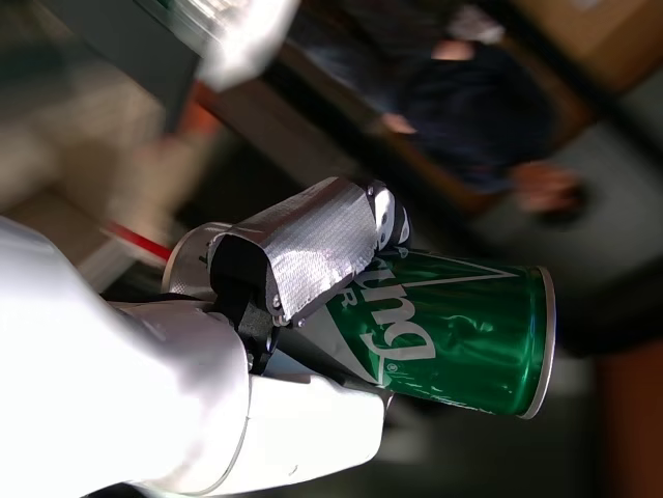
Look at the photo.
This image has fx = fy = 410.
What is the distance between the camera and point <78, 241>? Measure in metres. The depth is 0.41 m.
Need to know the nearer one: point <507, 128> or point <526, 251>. It's point <507, 128>.
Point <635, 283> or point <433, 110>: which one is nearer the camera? Point <433, 110> is in front.
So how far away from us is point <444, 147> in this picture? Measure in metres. Somewhere near 1.56 m.
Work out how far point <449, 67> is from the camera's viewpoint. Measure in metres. About 1.38 m from the camera.
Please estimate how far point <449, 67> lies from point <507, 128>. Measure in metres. About 0.29 m.
